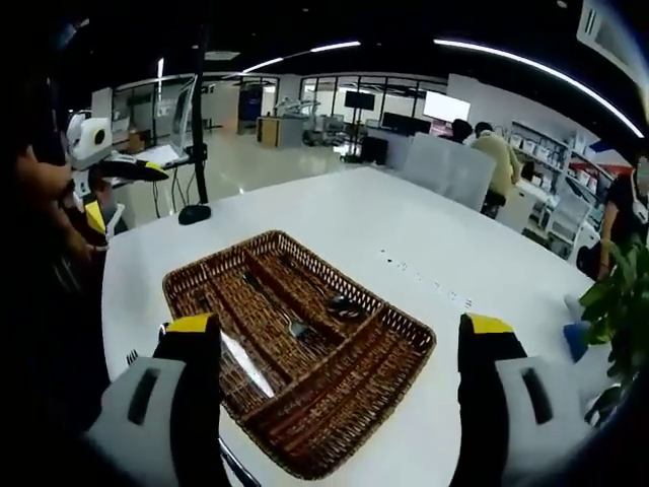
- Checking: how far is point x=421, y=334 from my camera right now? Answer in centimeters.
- It's roughly 25.6 cm from the lens.
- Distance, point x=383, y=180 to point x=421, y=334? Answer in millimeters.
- approx 781 mm
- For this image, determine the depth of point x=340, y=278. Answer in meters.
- Approximately 0.336 m.
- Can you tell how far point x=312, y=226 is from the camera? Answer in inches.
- 21.2 in from the camera.
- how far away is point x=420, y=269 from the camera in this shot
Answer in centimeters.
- About 43.5 cm from the camera.
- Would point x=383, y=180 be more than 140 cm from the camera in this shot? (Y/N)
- N
